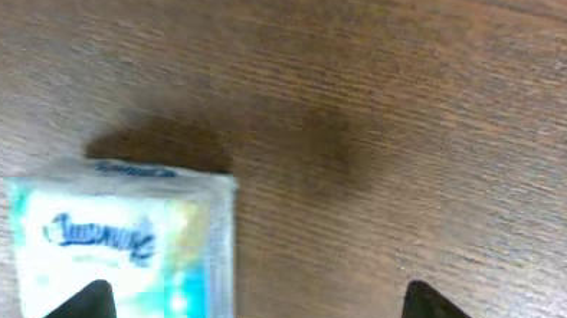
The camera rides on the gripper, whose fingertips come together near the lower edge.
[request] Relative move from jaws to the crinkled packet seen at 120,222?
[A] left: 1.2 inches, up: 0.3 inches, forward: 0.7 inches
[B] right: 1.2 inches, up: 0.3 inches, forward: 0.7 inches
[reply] A
